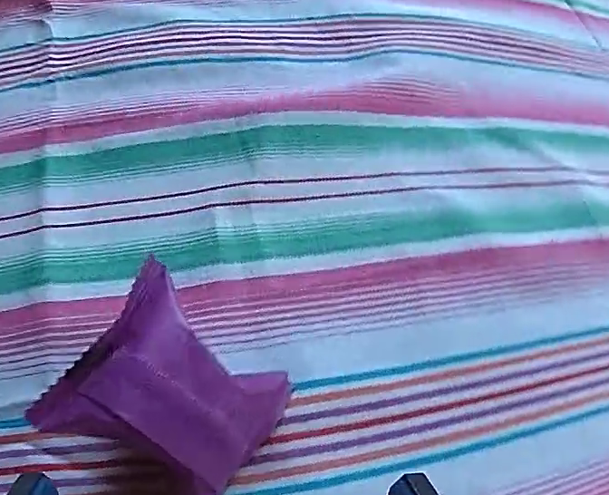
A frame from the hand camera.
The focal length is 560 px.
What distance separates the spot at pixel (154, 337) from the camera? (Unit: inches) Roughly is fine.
I'd estimate 5 inches.
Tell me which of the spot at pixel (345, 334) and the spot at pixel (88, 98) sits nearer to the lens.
Should be the spot at pixel (345, 334).
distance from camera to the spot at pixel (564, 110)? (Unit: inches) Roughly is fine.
It's 11 inches away.
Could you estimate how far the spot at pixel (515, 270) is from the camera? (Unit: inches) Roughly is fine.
Around 8 inches.
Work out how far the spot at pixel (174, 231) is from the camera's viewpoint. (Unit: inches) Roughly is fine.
About 8 inches.
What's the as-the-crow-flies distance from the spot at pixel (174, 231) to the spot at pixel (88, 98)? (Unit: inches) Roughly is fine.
Roughly 3 inches.
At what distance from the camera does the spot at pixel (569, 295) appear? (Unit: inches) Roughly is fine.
I'd say 8 inches.
